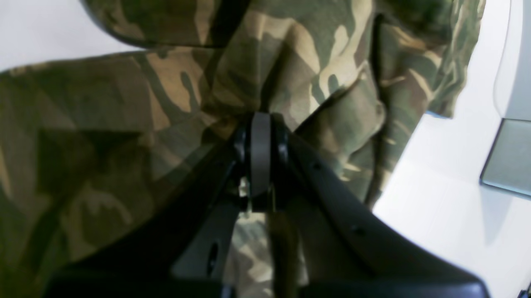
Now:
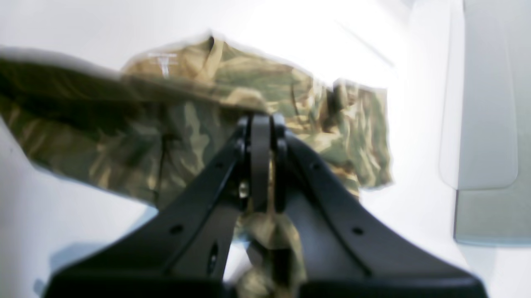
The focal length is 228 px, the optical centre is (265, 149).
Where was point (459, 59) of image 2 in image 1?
out of view
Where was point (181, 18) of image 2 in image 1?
out of view
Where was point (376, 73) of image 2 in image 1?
out of view
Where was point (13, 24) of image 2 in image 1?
out of view
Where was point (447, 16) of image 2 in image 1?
out of view
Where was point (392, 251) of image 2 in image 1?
on the gripper
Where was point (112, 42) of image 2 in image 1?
out of view
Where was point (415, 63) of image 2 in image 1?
out of view
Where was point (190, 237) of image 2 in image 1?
on the gripper
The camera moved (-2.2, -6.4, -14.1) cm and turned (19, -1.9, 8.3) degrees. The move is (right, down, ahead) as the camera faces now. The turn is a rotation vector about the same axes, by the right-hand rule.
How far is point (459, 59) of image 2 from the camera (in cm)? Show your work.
In image 1: out of view, so can't triangulate
Depth by eye ≈ 59.4 cm
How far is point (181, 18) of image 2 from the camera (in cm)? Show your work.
In image 1: out of view, so can't triangulate
Depth by eye ≈ 29.9 cm
